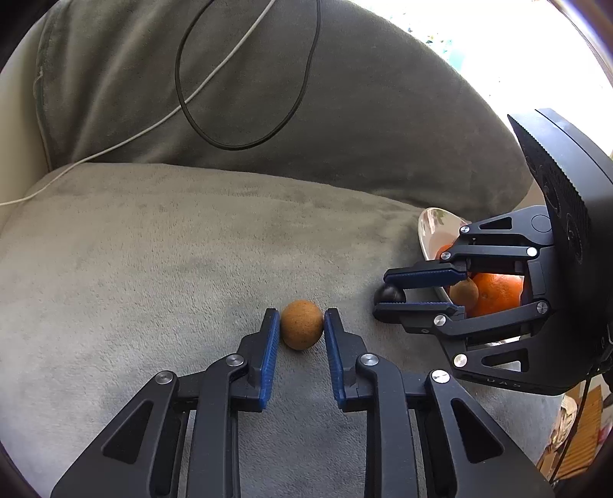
Input: Depth to the spot at pixel (150, 238), please. No need to be exact. Reply in plain English.
Output: As far as I can tell, the spot at pixel (150, 238) is 0.13 meters from the camera.
Input: Checking: how far is the spot at pixel (215, 256) from my camera right now? No need to be exact. Reply in plain English.
Output: The spot at pixel (215, 256) has a depth from the camera of 0.14 meters.
Input: Is the spot at pixel (114, 228) less than 0.079 meters away from where the picture was taken?
Output: No.
Input: Looking at this photo, what's the depth of the spot at pixel (174, 162)? No need to be exact. Reply in plain English.
Output: Relative to the camera, the spot at pixel (174, 162) sits at a depth of 0.20 meters.
Input: Can you see whether the spot at pixel (254, 169) or the spot at pixel (158, 126) is farther from the camera? Reply in plain English.
Output: Ranking the spot at pixel (254, 169) and the spot at pixel (158, 126) by depth, the farther comes out as the spot at pixel (254, 169).
Input: Could you estimate how far the spot at pixel (366, 60) is from the camera? No need to be exact. Reply in plain English.
Output: From where the picture was taken, the spot at pixel (366, 60) is about 0.15 meters away.
Input: How far off is the spot at pixel (174, 162) from the spot at pixel (150, 238)? No need to be exact. Reply in plain English.
Output: The actual distance between the spot at pixel (150, 238) and the spot at pixel (174, 162) is close to 0.11 meters.
Input: Please determine how far apart the spot at pixel (158, 126) and the spot at pixel (114, 228) are. No need to be exact. Reply in plain English.
Output: Going straight from the spot at pixel (158, 126) to the spot at pixel (114, 228) covers 0.11 meters.
